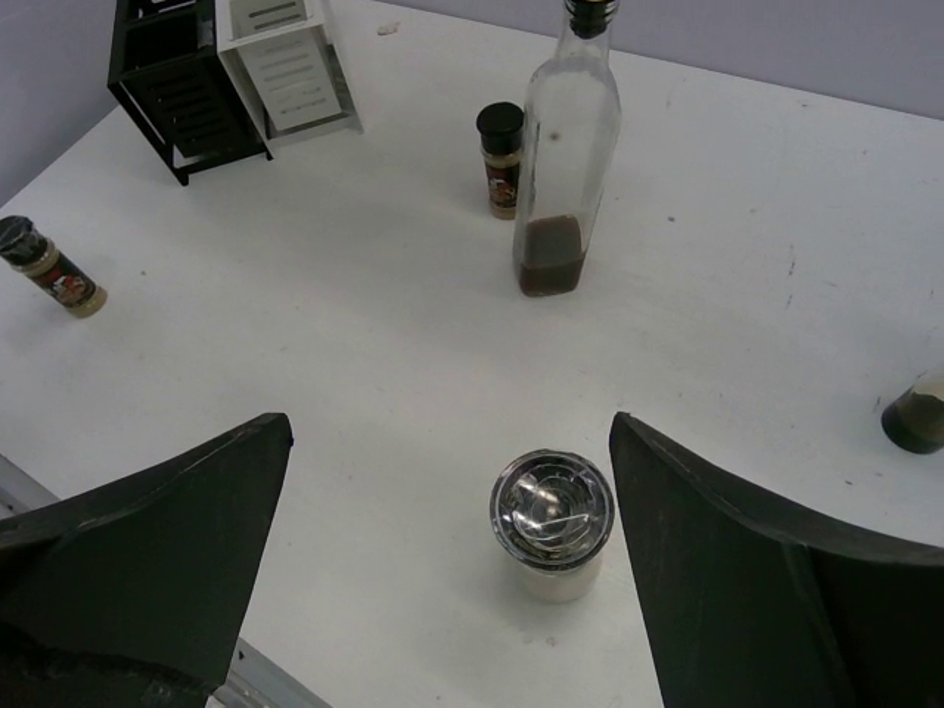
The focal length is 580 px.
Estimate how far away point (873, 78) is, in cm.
55.6
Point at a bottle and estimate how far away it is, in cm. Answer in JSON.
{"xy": [571, 109], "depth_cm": 34.4}
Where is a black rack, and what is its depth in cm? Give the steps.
Pixel: (168, 80)
Edges: (123, 106), (223, 68)
Size in the image = sqrt((223 - 123)^2 + (106 - 68)^2) = 107 px
Physical size: about 10.9 cm
Depth = focal length * physical size / size in the image = 580 * 10.9 / 107 = 59.1 cm
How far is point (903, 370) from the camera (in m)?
0.436
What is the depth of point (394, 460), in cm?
45.6
